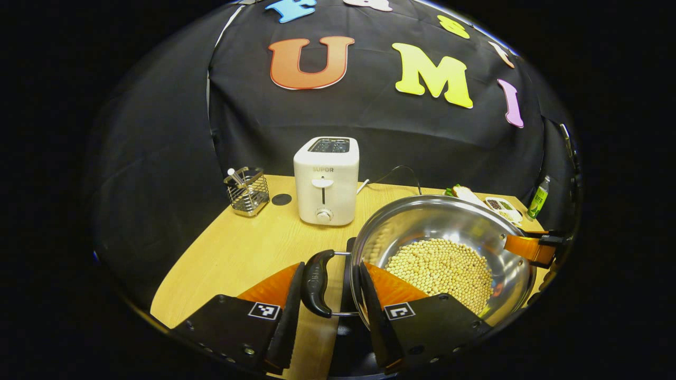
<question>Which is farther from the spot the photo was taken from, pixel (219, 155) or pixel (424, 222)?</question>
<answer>pixel (219, 155)</answer>
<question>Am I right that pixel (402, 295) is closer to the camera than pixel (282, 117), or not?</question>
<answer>yep</answer>
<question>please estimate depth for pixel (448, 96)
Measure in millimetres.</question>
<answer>426mm</answer>
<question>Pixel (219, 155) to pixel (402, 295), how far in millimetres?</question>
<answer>706mm</answer>
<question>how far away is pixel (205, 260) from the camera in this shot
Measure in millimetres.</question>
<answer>210mm</answer>
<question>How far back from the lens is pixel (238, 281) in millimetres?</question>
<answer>193mm</answer>
